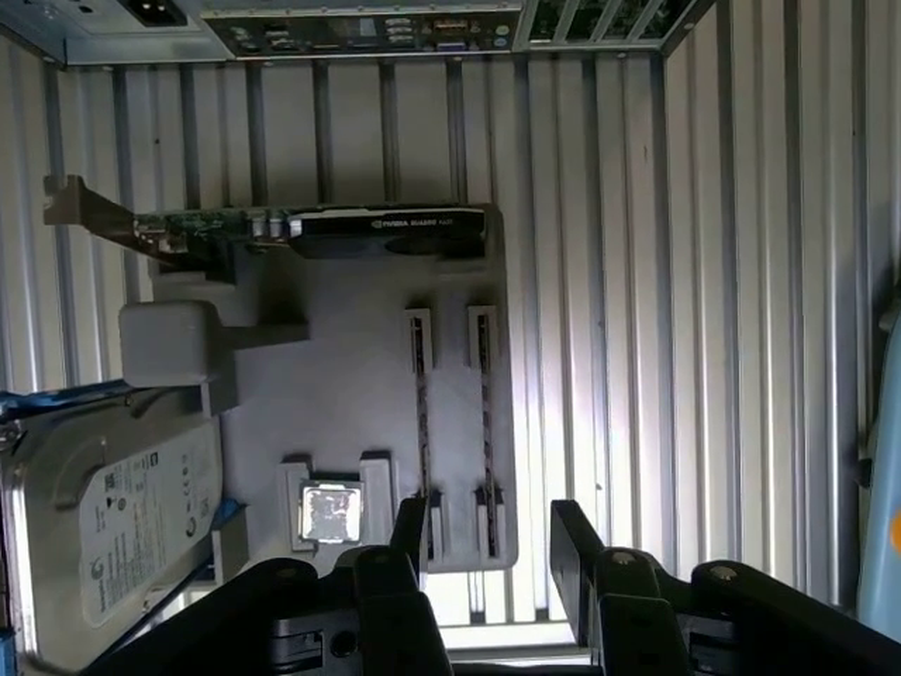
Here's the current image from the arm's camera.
- If this photo were flipped left to right, which half would the metal bracket @ [93, 211] appear in, left or right?
- Right.
- A robot reported the metal bracket @ [93, 211] as the more distant object compared with the processor chip @ [330, 510]. Was that report accurate?
- No.
- Which direction, left or right as seen in the image, should the processor chip @ [330, 510] be nudged to get it farther from the metal bracket @ [93, 211]?
- Right.
- Using a camera frame where z increases straight out from the lens, is the z value of the processor chip @ [330, 510] smaller than that of the metal bracket @ [93, 211]?
- No.
